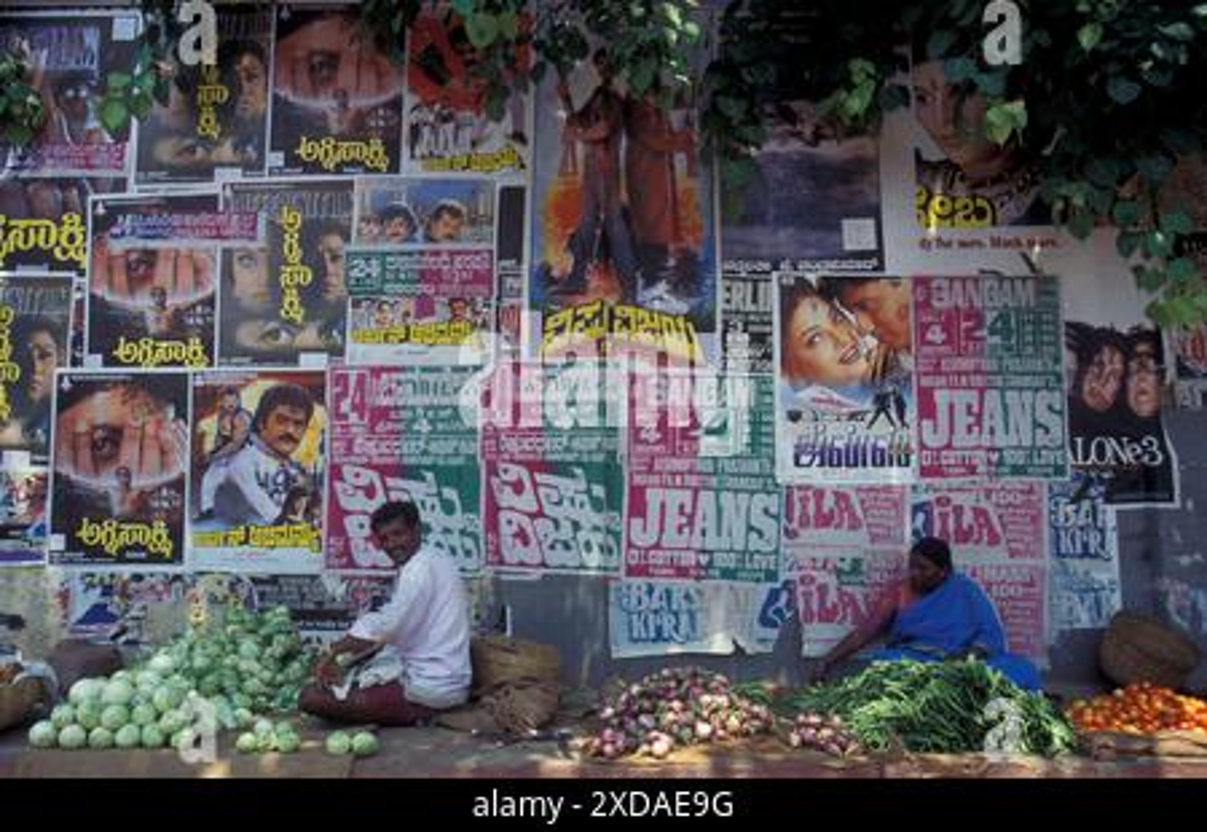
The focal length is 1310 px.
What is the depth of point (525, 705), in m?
5.492
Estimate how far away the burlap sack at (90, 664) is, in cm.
598.4
